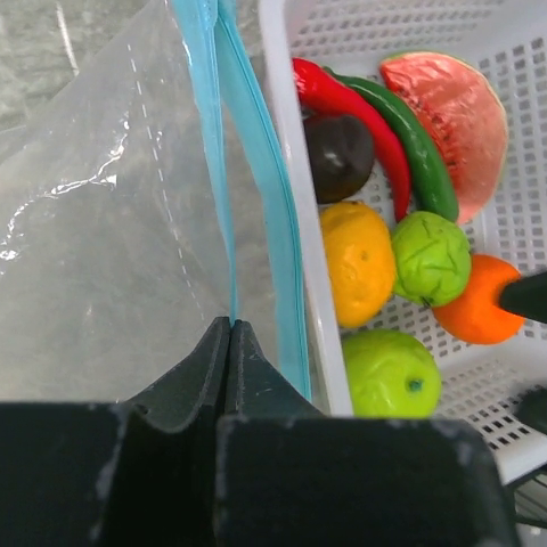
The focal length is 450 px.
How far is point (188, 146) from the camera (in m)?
0.32
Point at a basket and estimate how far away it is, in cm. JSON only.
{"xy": [541, 51], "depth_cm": 33.5}
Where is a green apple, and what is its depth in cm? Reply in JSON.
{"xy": [394, 378], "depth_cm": 30.5}
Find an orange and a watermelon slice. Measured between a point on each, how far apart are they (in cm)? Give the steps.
Orange: pixel (473, 318), depth ~ 34.9 cm
Watermelon slice: pixel (452, 99), depth ~ 34.7 cm
Offset in the image plane ~ 17.2 cm
Depth offset = 34.9 - 34.7 = 0.2 cm
Straight-line distance = sqrt(offset in the image plane**2 + depth offset**2) = sqrt(17.2**2 + 0.2**2) = 17.2 cm
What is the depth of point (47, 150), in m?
0.29
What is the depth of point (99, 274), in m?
0.31
